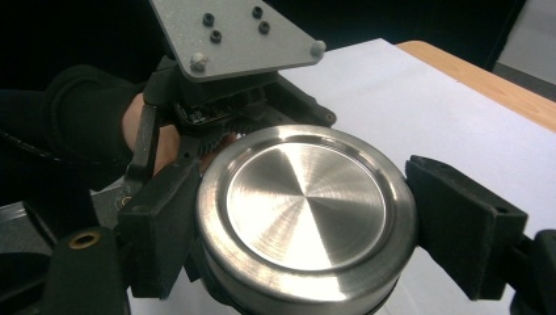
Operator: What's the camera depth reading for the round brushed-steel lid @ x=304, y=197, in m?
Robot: approximately 0.086 m
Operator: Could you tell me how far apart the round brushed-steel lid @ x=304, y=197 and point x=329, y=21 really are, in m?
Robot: approximately 1.037 m
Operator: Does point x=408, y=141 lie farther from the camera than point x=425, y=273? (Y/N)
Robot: Y
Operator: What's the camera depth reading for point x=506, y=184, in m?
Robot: approximately 0.289 m
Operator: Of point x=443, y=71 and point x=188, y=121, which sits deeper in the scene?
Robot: point x=443, y=71
